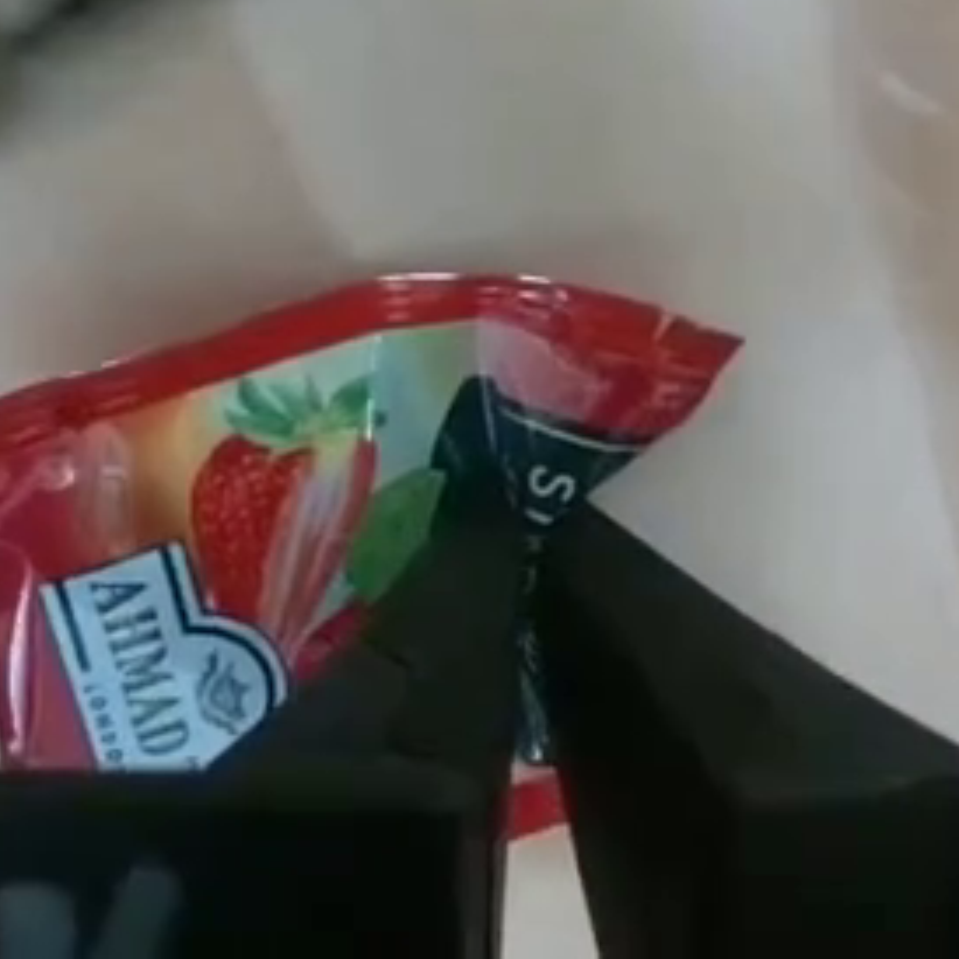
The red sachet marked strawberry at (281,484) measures 0.014 metres across.
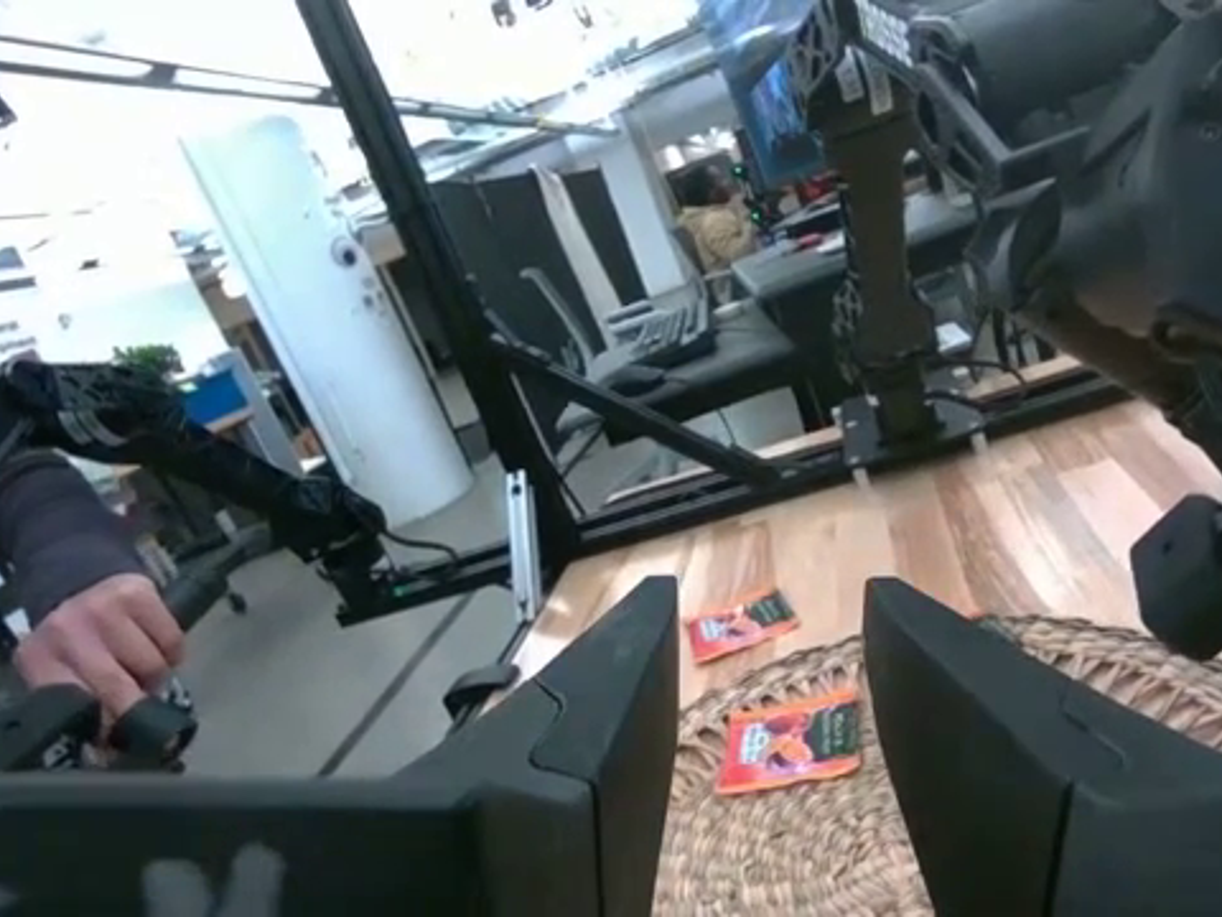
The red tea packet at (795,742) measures 0.073 metres across.
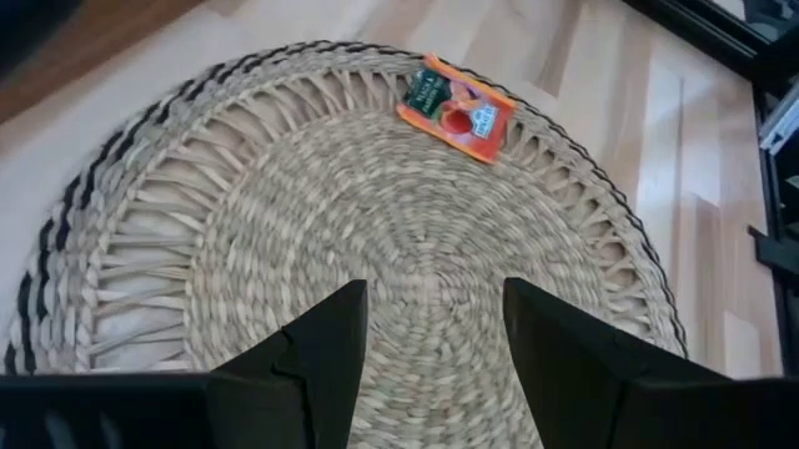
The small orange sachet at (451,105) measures 0.073 metres across.
